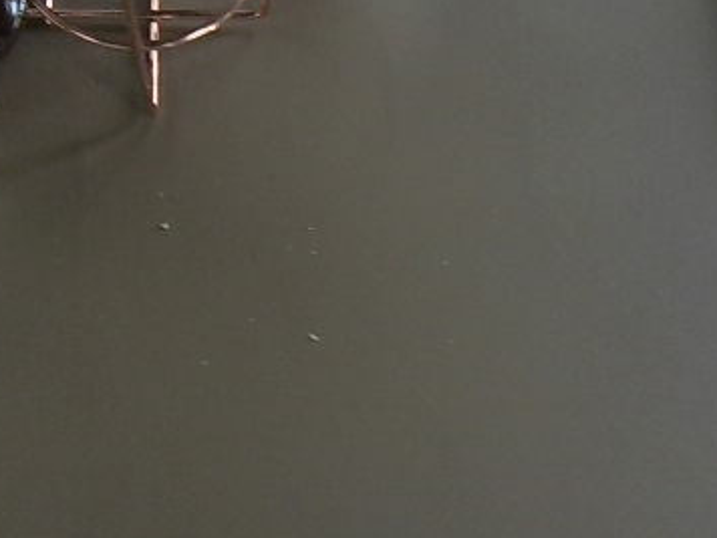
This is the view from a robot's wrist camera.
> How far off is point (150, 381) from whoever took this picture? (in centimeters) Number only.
33.6
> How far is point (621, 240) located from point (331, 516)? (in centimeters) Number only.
15.4
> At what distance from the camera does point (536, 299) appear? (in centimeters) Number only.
36.2
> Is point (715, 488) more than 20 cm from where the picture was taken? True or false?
true
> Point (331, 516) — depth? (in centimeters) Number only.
33.3
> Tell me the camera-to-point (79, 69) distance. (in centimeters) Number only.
36.3
